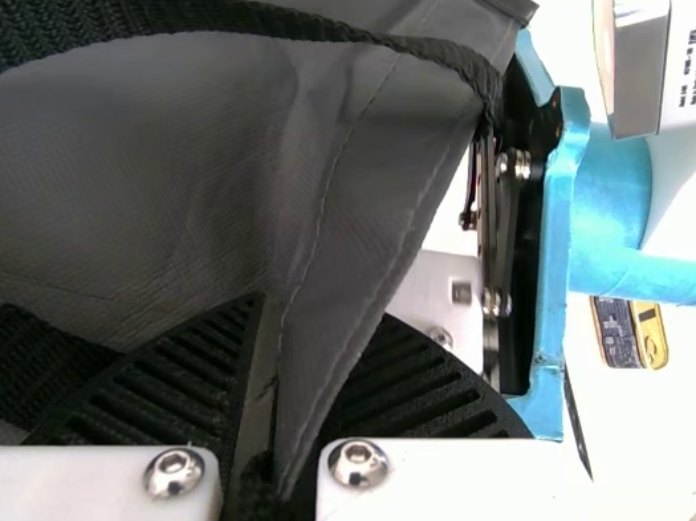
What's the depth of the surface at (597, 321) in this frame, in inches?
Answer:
22.8 inches.
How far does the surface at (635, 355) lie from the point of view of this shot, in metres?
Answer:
0.557 metres.
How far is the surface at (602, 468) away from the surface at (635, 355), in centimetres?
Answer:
12.5 centimetres.
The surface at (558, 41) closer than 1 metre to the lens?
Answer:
Yes.
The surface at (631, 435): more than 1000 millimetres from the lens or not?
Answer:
No.
